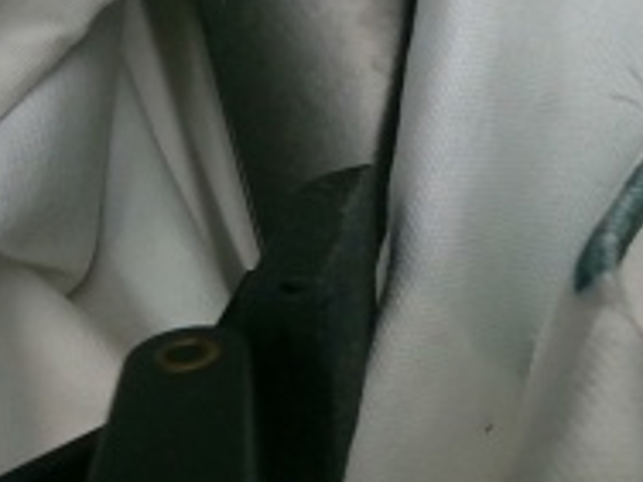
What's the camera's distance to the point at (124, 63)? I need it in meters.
0.179
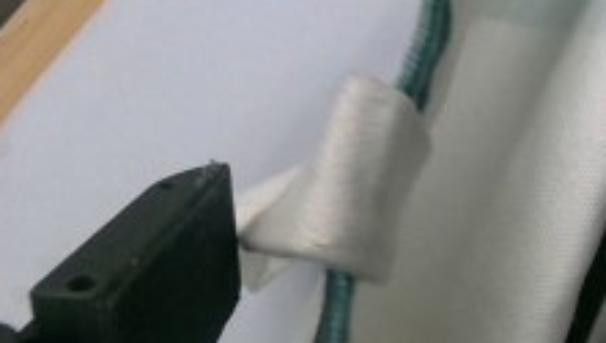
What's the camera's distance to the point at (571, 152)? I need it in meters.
0.110
